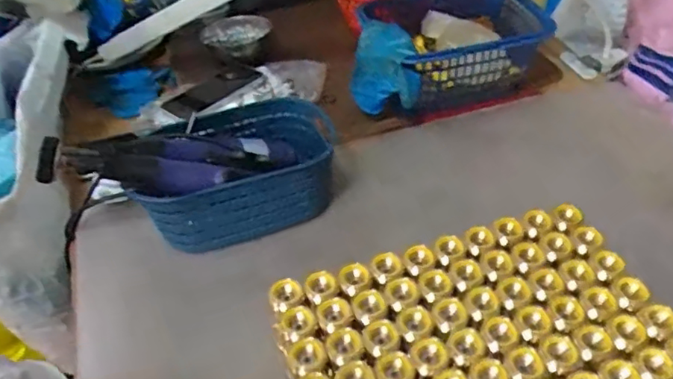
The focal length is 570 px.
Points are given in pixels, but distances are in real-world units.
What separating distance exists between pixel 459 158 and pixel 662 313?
1.184 ft

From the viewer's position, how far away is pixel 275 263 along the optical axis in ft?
2.19

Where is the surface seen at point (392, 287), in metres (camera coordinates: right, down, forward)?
(0.050, 0.088, 0.509)

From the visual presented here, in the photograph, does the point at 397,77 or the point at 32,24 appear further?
the point at 32,24

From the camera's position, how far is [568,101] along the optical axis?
2.702ft

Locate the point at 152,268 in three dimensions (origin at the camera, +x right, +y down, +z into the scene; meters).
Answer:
(-0.226, 0.098, 0.698)

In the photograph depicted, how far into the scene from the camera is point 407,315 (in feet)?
1.60

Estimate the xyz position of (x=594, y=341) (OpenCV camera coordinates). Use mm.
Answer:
(211, 124, 465)

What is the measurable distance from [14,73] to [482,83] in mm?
663

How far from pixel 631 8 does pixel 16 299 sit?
0.96 meters

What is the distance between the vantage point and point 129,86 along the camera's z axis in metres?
0.88

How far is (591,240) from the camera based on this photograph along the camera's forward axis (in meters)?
0.54

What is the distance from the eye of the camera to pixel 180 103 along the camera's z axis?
877 mm

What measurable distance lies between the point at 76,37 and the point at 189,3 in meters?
0.22

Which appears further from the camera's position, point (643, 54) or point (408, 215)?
point (643, 54)

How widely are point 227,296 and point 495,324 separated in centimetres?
34.9

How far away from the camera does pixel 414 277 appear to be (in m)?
0.52

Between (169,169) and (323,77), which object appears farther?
(323,77)

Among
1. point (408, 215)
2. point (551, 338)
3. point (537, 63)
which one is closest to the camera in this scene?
point (551, 338)

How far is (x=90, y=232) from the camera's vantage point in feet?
2.23

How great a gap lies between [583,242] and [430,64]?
300 mm

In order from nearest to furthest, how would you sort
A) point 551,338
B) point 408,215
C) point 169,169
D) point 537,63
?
1. point 551,338
2. point 169,169
3. point 408,215
4. point 537,63

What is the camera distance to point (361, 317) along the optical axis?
0.49 meters
